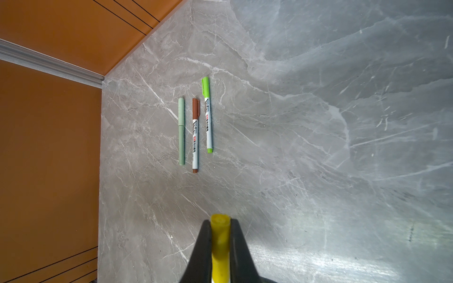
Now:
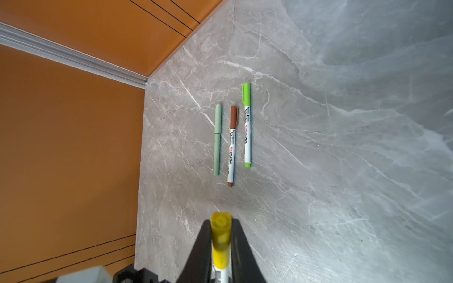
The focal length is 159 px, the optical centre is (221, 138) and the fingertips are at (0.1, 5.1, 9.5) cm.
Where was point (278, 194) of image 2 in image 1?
[236, 171]
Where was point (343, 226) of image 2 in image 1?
[284, 187]
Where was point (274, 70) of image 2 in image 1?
[228, 65]
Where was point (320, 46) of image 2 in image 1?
[262, 45]
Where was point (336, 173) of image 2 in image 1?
[277, 146]
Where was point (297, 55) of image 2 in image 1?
[245, 53]
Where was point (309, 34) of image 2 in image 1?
[253, 35]
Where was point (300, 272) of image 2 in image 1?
[256, 233]
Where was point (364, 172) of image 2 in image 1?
[296, 142]
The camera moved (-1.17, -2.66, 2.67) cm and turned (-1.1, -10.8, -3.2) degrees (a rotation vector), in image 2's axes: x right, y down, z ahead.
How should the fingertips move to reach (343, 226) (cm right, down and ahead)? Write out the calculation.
Match in image 1: (284, 187)
Lens distortion: small
With the camera's turn undone = (284, 187) rotated by (1.1, 10.8, 3.2) degrees = (318, 193)
Shift in y = 193 - 226 = -33 px
Pixels from centre = 193 - 138 = 55 px
Depth = (focal length * move down - pixels from centre * move ahead) / shift = (159 * (-2.66) - 55 * 2.67) / (-33) = (-422.94 - 146.85) / (-33) = -569.79 / (-33) = 17.3 cm
Right of the camera: about 13.3 cm
Down from the camera: about 9.0 cm
Offset = (right, down, depth) - fingertips = (13.3, 9.0, 17.3) - (0.1, 5.1, 9.5) = (13.2, 3.9, 7.8) cm
Between the fingers? no
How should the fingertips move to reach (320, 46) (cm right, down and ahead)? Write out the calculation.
Match in image 1: (262, 45)
Lens distortion: small, but non-square pixels can throw off triangulation
Estimated depth: about 21.5 cm
Right of the camera: about 13.5 cm
Down from the camera: about -11.6 cm
Offset = (right, down, depth) - fingertips = (13.5, -11.6, 21.5) - (0.1, 5.1, 9.5) = (13.4, -16.7, 12.0) cm
Between the fingers? no
